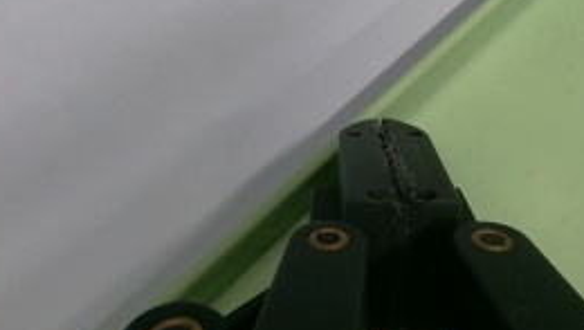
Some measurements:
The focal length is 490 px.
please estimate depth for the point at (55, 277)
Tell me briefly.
Maybe 4.5 inches.
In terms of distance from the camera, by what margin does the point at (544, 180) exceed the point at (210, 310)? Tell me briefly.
2.1 inches more distance.
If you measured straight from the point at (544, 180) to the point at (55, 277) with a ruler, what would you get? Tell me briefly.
It comes to 4.6 inches.
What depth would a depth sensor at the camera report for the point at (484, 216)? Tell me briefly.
4.5 inches from the camera.
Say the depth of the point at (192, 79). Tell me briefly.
Depth: 5.1 inches.
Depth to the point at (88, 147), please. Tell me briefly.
It's 4.9 inches away.
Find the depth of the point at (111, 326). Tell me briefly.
Close to 4.4 inches.
